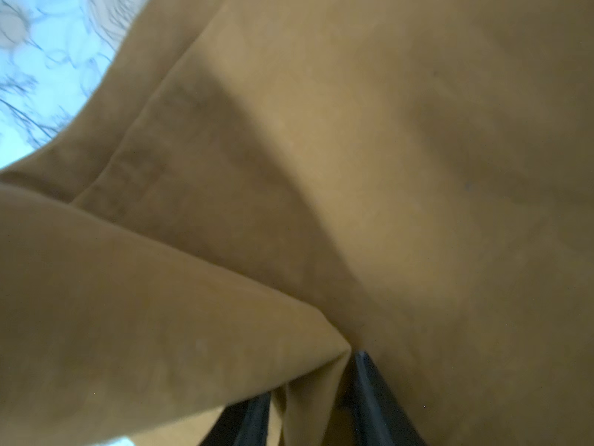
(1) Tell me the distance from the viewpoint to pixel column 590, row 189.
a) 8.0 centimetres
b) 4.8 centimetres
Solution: a) 8.0 centimetres
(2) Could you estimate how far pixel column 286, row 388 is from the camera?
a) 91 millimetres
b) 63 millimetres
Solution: a) 91 millimetres
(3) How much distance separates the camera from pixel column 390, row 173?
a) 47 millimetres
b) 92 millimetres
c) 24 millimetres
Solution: b) 92 millimetres
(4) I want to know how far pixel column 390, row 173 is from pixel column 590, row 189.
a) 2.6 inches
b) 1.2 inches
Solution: a) 2.6 inches
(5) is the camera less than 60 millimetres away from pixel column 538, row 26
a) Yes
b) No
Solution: b) No
